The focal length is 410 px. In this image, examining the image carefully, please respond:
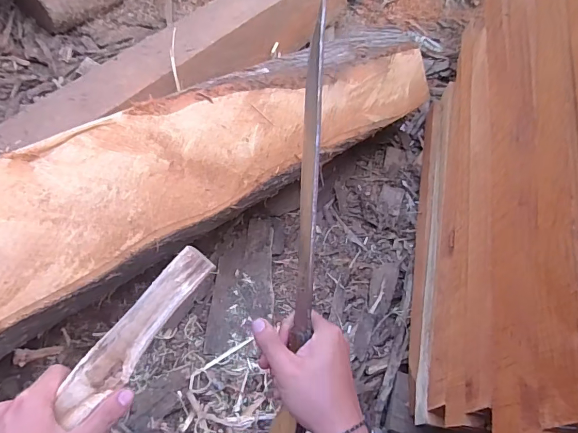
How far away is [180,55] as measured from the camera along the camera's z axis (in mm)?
1141

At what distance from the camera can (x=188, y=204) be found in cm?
81.4

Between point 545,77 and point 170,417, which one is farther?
point 170,417

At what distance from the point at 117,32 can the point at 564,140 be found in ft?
4.484

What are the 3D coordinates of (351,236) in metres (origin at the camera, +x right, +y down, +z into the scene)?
(0.172, 0.056, 1.112)

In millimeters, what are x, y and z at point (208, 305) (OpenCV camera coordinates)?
(-192, 214, 974)

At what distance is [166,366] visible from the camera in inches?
35.08

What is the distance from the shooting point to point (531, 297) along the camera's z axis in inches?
20.12

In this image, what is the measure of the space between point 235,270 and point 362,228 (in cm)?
36.9

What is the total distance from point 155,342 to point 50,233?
35.8cm

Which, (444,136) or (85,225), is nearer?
(85,225)

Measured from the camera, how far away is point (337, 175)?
4.052 feet

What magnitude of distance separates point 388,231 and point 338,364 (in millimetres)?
810

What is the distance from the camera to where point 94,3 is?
4.462 ft

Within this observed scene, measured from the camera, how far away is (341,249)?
1.086 m

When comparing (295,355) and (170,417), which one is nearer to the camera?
(295,355)

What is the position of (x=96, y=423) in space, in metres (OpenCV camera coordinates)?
(-0.157, 0.170, 0.332)

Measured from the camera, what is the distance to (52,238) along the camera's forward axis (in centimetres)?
68.9

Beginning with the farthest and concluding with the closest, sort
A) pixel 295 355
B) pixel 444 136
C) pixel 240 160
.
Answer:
pixel 444 136
pixel 240 160
pixel 295 355

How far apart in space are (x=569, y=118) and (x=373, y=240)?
1.946ft

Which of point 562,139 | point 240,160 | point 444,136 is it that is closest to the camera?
point 562,139

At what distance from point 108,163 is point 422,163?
869 mm

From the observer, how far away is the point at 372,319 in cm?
96.1
